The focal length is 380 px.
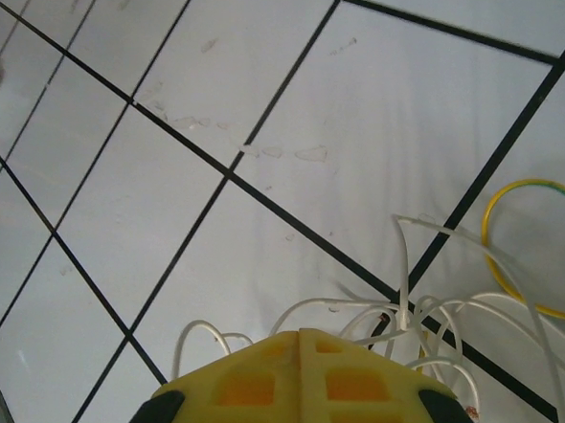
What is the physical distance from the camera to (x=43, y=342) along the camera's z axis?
0.760 ft

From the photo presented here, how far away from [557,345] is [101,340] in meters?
0.209

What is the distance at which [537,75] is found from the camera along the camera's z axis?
131mm

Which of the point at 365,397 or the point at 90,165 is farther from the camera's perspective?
the point at 90,165

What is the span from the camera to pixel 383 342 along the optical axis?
138 mm

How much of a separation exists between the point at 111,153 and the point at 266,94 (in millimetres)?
113

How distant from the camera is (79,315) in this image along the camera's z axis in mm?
221

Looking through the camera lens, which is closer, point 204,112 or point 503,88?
point 503,88

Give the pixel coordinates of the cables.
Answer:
(405, 313)

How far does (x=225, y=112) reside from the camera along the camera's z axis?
198 millimetres

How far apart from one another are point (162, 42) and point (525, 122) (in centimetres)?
20.6

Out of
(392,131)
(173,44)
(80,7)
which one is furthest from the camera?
(80,7)

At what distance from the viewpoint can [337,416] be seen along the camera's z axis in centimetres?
5.7

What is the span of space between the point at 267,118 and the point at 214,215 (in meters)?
0.054

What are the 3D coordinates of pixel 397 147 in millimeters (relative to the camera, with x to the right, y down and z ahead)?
(46, -25, 150)

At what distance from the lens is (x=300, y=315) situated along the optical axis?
0.510 ft

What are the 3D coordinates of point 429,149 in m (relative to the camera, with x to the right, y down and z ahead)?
(0.056, -0.024, 0.144)

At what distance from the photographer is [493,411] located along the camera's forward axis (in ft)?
0.385
